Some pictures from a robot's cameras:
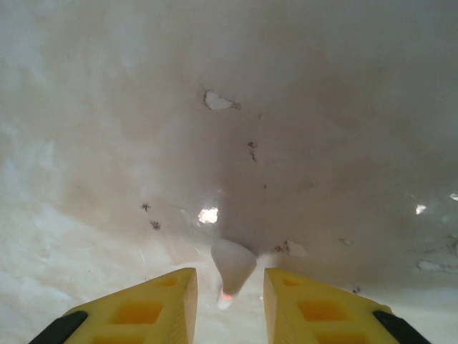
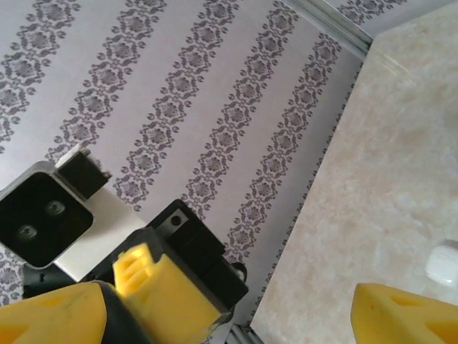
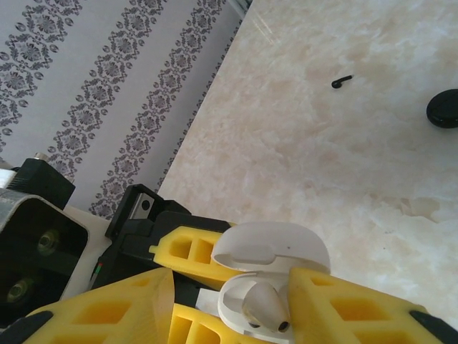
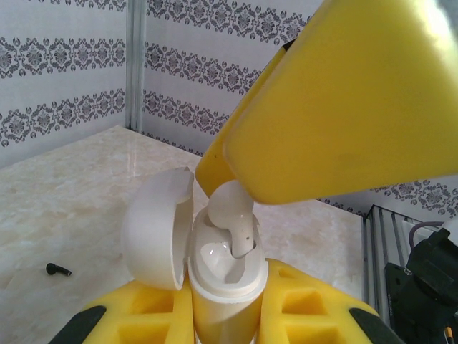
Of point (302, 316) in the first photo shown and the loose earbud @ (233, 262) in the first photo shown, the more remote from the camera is the loose earbud @ (233, 262) in the first photo shown.
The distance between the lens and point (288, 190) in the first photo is 3.4 inches.
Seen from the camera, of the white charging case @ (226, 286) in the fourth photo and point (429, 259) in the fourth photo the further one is point (429, 259) in the fourth photo.
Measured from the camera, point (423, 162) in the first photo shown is 2.8 inches away.
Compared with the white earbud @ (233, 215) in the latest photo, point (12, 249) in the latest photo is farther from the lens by 12.8 inches.
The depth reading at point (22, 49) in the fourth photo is 21.2 inches.
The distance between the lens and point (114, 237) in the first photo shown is 4.8 inches.
